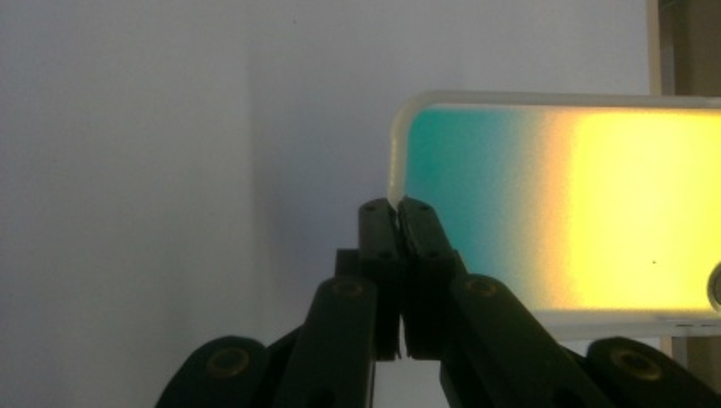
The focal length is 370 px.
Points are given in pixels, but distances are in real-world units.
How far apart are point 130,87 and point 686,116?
16.2 cm

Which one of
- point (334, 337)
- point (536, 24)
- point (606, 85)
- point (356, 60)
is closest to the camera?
point (334, 337)

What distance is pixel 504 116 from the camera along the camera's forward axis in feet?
0.298

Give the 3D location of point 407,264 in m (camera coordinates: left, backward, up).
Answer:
(-0.010, -0.075, -0.012)

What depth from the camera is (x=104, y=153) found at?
0.377ft

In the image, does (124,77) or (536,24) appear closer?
(124,77)

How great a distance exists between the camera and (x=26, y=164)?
104 mm

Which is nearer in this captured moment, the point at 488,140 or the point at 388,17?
the point at 488,140

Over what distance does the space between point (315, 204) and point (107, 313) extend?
0.266 feet

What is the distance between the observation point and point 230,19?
0.136 metres

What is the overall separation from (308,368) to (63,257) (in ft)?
0.330

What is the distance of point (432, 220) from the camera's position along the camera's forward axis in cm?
8.4

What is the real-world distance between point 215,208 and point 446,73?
0.465 feet

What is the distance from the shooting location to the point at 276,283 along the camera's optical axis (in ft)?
0.485

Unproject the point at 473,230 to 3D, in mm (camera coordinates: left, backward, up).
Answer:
(-30, -99, -7)

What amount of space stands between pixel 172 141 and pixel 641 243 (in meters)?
0.149

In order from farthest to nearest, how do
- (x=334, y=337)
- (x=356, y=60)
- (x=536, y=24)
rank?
(x=536, y=24), (x=356, y=60), (x=334, y=337)

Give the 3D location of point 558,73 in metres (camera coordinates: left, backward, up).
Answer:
(-0.147, -0.273, 0.096)

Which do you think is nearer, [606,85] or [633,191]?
[633,191]

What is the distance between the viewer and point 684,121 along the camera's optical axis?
0.316 feet

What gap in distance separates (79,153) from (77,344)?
0.058 m

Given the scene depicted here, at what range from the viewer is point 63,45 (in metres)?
0.109

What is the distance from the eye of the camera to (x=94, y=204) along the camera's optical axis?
11.4 centimetres
